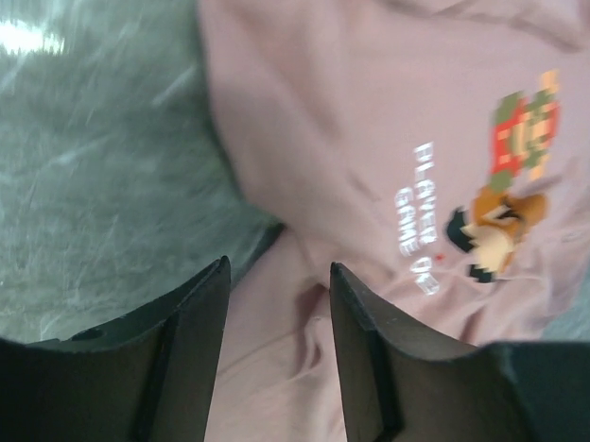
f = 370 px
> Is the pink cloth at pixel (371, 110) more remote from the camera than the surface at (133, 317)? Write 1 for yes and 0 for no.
1
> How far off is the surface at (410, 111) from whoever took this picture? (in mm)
235 mm
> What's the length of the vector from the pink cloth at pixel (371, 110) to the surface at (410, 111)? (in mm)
34 mm
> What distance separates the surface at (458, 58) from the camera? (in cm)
24.3 cm
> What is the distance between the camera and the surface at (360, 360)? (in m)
0.081 m
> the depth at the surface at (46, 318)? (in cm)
15.9 cm
